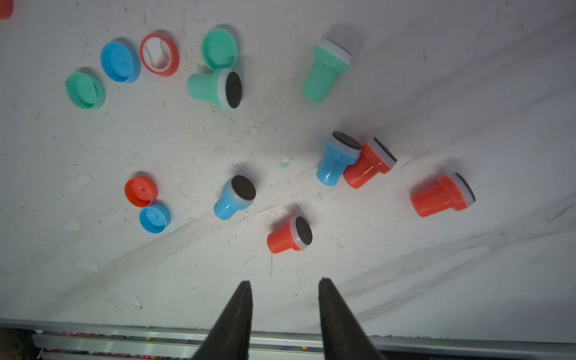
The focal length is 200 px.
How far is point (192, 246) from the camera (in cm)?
20.4
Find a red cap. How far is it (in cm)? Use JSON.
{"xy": [141, 192], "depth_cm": 19.0}
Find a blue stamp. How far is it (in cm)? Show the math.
Position in the image: (233, 198)
Endpoints: (214, 212), (251, 182)
Size in pixels = √((251 − 214)² + (212 − 182)²) = 48 px
Real size ≈ 3.9 cm
Distance = focal length × real size ÷ size in pixels = 200 × 3.9 ÷ 48 = 16.2 cm
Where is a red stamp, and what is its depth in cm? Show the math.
Position in the image: (288, 235)
Endpoints: (272, 253), (308, 224)
Size in pixels = √((308 − 272)² + (253 − 224)²) = 46 px
Real size ≈ 3.9 cm
Distance = focal length × real size ÷ size in pixels = 200 × 3.9 ÷ 46 = 17.0 cm
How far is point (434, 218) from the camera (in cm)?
17.7
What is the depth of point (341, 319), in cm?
6.9
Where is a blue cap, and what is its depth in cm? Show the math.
Position in the image: (154, 217)
Endpoints: (144, 228), (165, 207)
Size in pixels = √((165 − 144)² + (228 − 207)²) = 30 px
Real size ≈ 3.0 cm
Distance = focal length × real size ÷ size in pixels = 200 × 3.0 ÷ 30 = 20.0 cm
